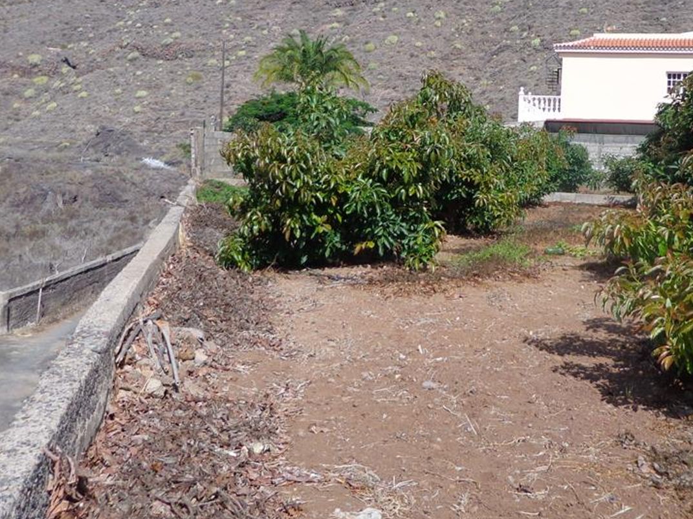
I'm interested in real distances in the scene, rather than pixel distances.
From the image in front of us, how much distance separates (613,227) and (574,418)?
69.1 inches

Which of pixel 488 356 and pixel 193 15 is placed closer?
pixel 488 356

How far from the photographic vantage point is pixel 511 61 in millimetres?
39730

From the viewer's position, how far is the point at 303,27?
48583 mm

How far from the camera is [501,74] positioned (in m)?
38.6

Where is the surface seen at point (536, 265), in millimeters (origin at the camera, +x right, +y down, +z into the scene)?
(2449, 74, 10741)

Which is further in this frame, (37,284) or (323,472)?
(37,284)

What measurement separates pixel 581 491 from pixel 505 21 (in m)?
43.8

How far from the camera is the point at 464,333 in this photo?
7.39 metres

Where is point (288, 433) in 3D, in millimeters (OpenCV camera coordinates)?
(-337, 1022, 5103)

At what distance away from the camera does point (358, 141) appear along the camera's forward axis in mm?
11276

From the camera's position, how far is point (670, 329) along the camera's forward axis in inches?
194

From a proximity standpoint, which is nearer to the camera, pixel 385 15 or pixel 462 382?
pixel 462 382

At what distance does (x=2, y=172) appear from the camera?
1008 inches

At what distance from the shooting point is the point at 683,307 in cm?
497

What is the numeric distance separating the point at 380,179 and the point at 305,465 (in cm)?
635

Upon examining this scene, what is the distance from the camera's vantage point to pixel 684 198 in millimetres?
6213

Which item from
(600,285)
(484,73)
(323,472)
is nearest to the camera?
(323,472)

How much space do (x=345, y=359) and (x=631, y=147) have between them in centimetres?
1905

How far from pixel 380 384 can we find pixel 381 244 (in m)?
4.45

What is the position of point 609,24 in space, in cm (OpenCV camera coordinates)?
(1304, -1164, 4023)

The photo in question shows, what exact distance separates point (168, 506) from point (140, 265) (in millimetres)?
4892

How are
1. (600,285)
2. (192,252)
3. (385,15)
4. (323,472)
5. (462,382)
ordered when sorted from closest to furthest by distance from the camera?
(323,472) → (462,382) → (600,285) → (192,252) → (385,15)
